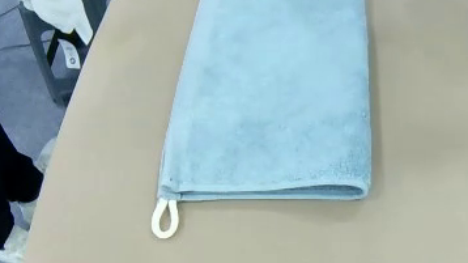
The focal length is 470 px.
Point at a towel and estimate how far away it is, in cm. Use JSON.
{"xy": [273, 76], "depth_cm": 43.3}
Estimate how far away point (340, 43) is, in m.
0.46
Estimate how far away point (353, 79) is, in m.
0.43
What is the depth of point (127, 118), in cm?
41.4
